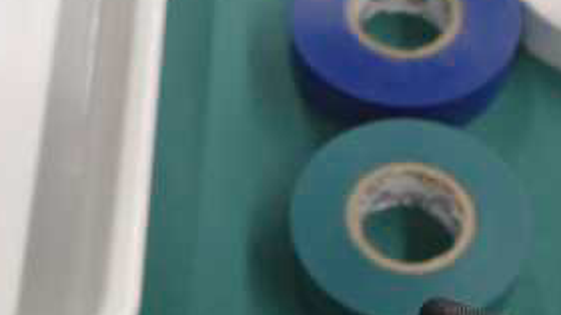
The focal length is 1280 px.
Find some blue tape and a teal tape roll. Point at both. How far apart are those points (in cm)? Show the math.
Blue tape: pixel (355, 81), depth ~ 39.9 cm
Teal tape roll: pixel (383, 165), depth ~ 38.5 cm
Gap in the image plane ~ 2.8 cm
Depth gap = 39.9 - 38.5 = 1.4 cm
Total distance = sqrt(gap in the image plane**2 + depth gap**2) = sqrt(2.8**2 + 1.4**2) = 3.1 cm
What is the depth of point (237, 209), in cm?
40.0
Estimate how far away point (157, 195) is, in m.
0.403
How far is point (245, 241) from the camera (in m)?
0.394
